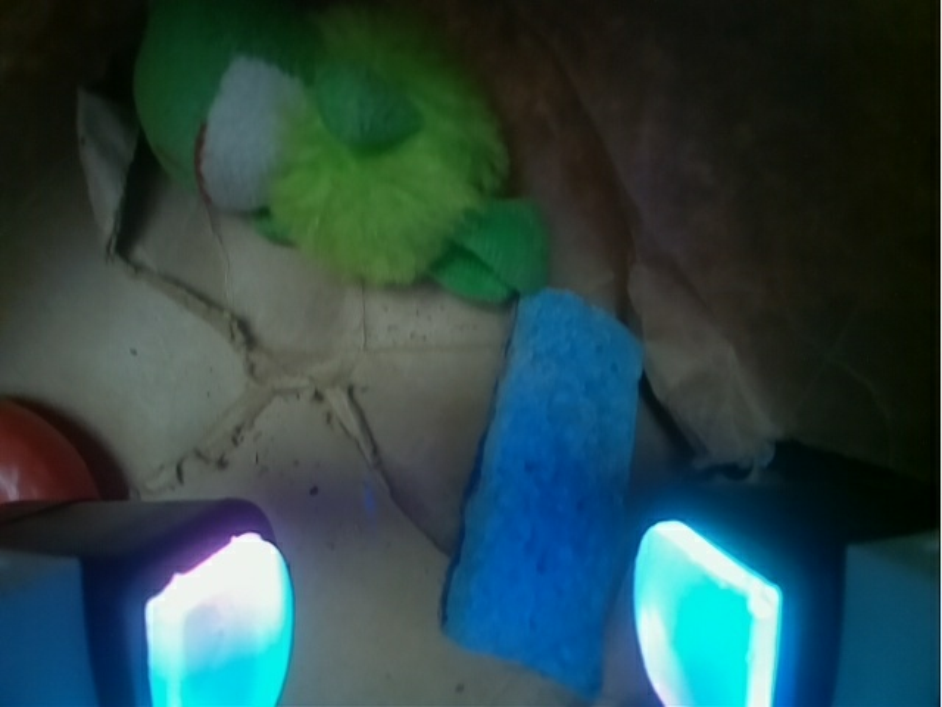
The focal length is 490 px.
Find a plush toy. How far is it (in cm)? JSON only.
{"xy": [331, 124], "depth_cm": 7.2}
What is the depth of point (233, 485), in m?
0.108
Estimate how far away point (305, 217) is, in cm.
8.0
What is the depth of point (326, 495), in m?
0.108
